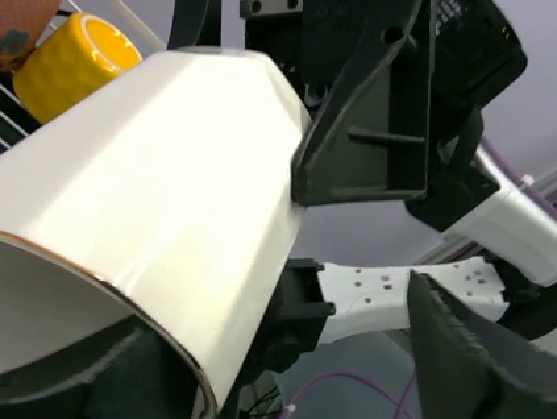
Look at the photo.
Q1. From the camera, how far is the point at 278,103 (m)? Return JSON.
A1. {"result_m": 0.164}

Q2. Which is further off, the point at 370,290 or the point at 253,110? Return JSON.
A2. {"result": "point at 370,290"}

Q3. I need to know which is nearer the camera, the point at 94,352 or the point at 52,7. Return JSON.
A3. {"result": "point at 94,352"}

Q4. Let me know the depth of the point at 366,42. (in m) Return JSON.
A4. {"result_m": 0.189}

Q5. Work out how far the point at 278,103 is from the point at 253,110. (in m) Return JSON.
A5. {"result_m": 0.014}

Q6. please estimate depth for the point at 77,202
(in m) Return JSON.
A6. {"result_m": 0.107}

